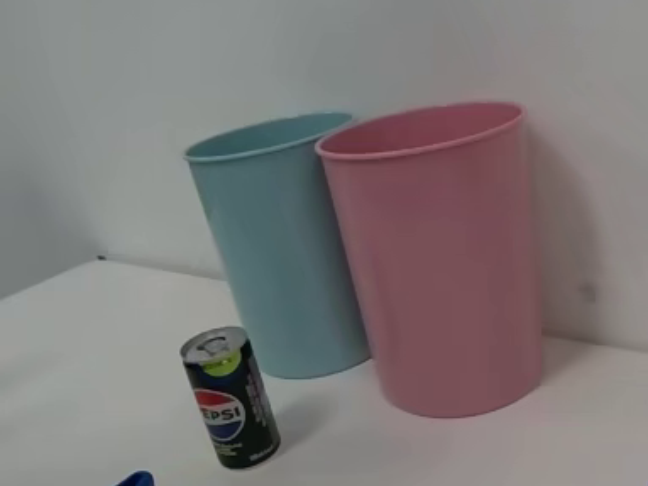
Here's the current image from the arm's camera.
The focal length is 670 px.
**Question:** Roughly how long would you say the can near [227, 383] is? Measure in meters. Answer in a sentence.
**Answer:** The estimate for the length of the can near [227, 383] is 0.112m.

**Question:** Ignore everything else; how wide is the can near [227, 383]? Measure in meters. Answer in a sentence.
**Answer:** Side to side, the width of the can near [227, 383] is about 0.049m.

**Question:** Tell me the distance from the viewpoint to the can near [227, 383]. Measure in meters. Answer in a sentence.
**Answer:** In camera coordinates, the can near [227, 383] has a depth of 0.493m.

